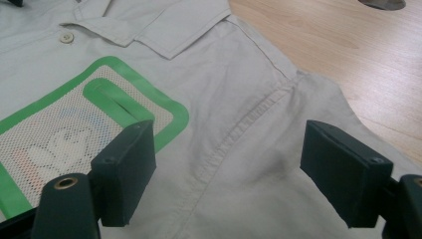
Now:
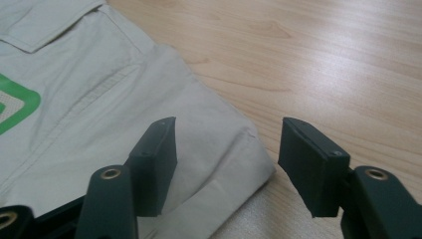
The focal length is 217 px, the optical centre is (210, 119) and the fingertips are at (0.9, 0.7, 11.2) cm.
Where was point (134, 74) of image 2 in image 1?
[283, 101]
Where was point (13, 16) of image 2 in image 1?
[145, 16]
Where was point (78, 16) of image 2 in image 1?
[210, 25]
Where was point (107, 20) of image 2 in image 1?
[243, 34]
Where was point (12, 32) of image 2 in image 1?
[148, 34]
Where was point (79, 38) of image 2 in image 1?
[216, 50]
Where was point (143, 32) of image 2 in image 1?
[281, 53]
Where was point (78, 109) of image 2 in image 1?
[235, 134]
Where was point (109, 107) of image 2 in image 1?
[266, 137]
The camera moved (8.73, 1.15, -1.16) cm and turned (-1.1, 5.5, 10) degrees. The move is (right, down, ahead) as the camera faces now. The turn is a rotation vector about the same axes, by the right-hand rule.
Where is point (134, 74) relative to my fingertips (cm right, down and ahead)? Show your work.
Same point in image 1: (283, 101)
Lens distortion: small
Without the rotation = (283, 101) rotated by (1.1, -5.5, -10) degrees = (256, 87)
Shift in x = 256 - 134 = 122 px
Pixels from centre = 256 - 210 = 46 px
Depth = (focal length * move right - pixels from centre * move ahead) / shift = (217 * 8.73 - 46 * (-1.16)) / 122 = (1894.41 - (-53.36)) / 122 = 1947.77 / 122 = 16.0 cm
Right of the camera = (x - centre x) * depth / focal length = (134 - 210) * 16.0 / 217 = -5.6 cm
Down from the camera = (y - centre y) * depth / focal length = (74 - 119) * 16.0 / 217 = -3.3 cm
From the fingertips = (right, down, depth) - fingertips = (-5.6, -3.3, 16.0) - (0.9, 0.7, 11.2) = (-6.5, -4.0, 4.8) cm
Would the fingertips close on that exact spot? no
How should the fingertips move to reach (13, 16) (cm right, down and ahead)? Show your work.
Same point in image 1: (145, 16)
Lens distortion: small
Without the rotation = (145, 16) rotated by (1.1, -5.5, -10) degrees = (103, 22)
Shift in x = 103 - 13 = 90 px
Pixels from centre = 103 - 210 = -107 px
Depth = (focal length * move right - pixels from centre * move ahead) / shift = (217 * 8.73 - (-107) * (-1.16)) / 90 = (1894.41 - 124.12) / 90 = 1770.29 / 90 = 19.7 cm
Right of the camera = (x - centre x) * depth / focal length = (13 - 210) * 19.7 / 217 = -17.9 cm
Down from the camera = (y - centre y) * depth / focal length = (16 - 119) * 19.7 / 217 = -9.4 cm
From the fingertips = (right, down, depth) - fingertips = (-17.9, -9.4, 19.7) - (0.9, 0.7, 11.2) = (-18.8, -10.1, 8.5) cm
Would the fingertips close on that exact spot? no
